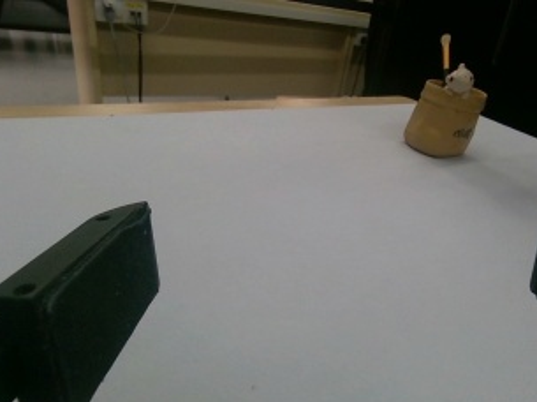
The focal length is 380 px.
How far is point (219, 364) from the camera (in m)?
0.18
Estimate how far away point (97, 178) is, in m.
0.29
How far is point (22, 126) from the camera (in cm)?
34.4
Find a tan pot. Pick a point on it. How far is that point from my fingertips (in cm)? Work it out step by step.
Where the fingertips would meet: at (339, 233), depth ≈ 11.2 cm
Tan pot: at (437, 134), depth ≈ 44.5 cm
Ahead = object depth - fingertip depth = 44.5 - 11.2 = 33.3 cm
Right of the fingertips ≈ 14.7 cm
Down from the fingertips ≈ -9.5 cm
Total distance = sqrt(ahead^2 + right^2 + down^2) = sqrt(33.3^2 + 14.7^2 + (-9.5)^2) = 37.6 cm
